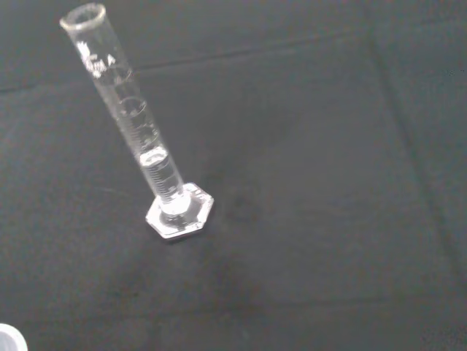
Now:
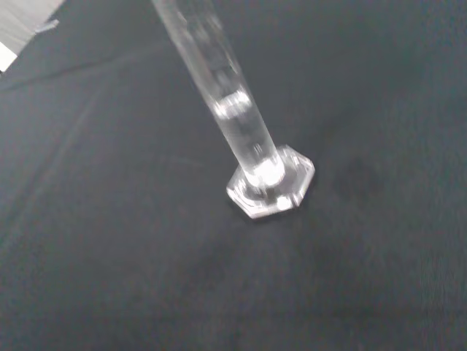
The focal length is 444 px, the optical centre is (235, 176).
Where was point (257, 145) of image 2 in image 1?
[170, 184]
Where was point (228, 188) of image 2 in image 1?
[146, 215]
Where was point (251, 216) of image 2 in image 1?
[165, 237]
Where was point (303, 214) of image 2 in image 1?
[205, 236]
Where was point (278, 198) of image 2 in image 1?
[186, 223]
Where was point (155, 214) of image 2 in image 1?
[82, 237]
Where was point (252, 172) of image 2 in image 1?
[166, 203]
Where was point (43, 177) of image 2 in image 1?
out of view
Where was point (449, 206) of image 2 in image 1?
[303, 228]
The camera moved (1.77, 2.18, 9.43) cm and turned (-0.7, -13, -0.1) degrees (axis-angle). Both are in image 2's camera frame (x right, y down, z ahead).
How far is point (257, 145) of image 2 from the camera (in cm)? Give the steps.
In image 1: (170, 184)
Lens distortion: small
Without the rotation = (170, 184) rotated by (0.7, 13, 0.1) degrees = (271, 178)
Parallax in y = 178 - 145 = 33 px
Pixels from centre = 178 - 176 = 2 px
Depth = (focal length * move down - pixels from centre * move ahead) / parallax = (444 * 2.18 - 2 * 9.43) / 33 = (967.92 - 18.86) / 33 = 949.06 / 33 = 28.8 cm
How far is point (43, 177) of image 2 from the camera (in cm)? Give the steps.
In image 1: out of view, so can't triangulate
Depth ≈ 43.7 cm
